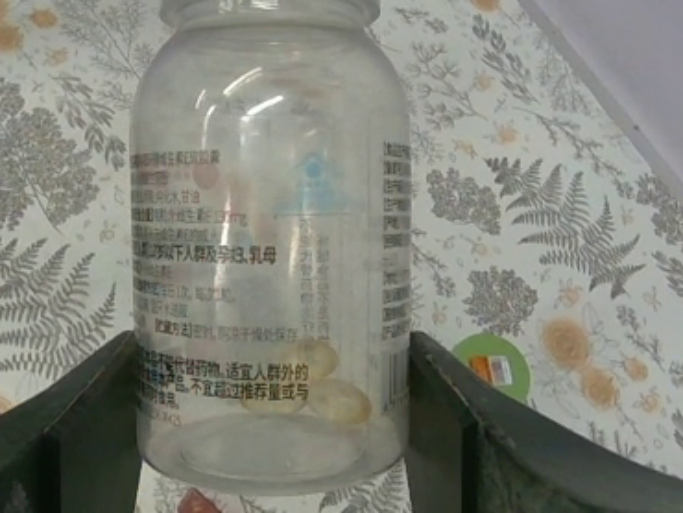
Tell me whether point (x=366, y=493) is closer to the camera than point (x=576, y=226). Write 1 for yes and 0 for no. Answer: 1
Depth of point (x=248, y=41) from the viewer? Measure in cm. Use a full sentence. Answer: The z-distance from the camera to point (x=248, y=41) is 11.3 centimeters.
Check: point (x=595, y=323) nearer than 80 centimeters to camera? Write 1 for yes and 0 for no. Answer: 1
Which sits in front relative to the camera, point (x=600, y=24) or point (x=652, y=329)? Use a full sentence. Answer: Between point (x=600, y=24) and point (x=652, y=329), the lens is nearest to point (x=652, y=329).
